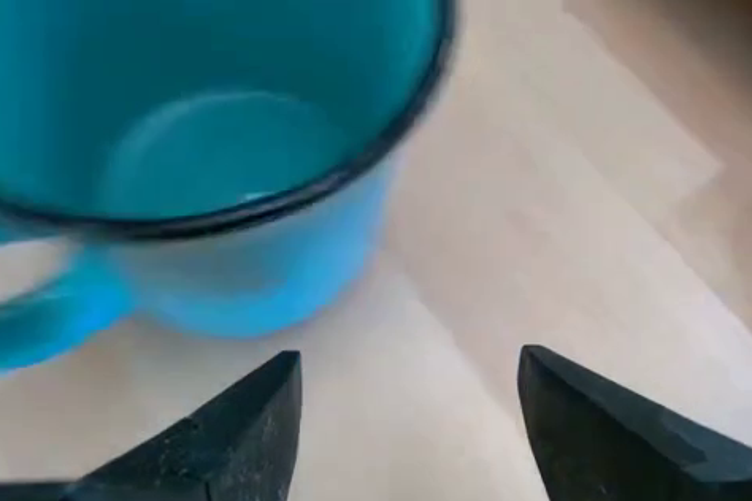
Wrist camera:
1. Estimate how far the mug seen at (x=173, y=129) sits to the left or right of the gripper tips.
Close to 3.1 in to the left.
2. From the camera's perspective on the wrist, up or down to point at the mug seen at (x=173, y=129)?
Move the hand up.
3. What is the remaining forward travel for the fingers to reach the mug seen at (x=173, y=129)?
I'd say 3.8 in.
